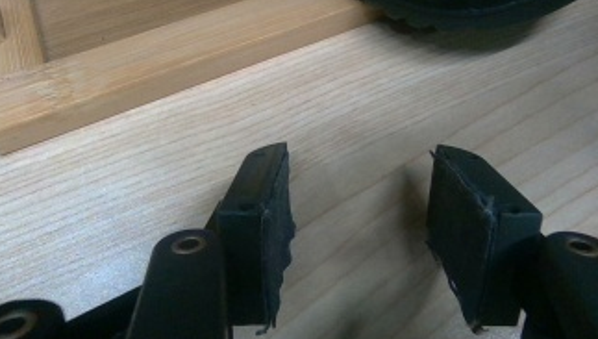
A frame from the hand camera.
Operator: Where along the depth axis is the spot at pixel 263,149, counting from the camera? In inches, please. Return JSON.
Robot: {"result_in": 3.7}
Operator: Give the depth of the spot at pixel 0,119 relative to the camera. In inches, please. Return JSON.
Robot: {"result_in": 4.6}
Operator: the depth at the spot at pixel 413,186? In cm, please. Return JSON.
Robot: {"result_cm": 11.4}
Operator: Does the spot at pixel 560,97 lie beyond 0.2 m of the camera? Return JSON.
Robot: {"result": false}
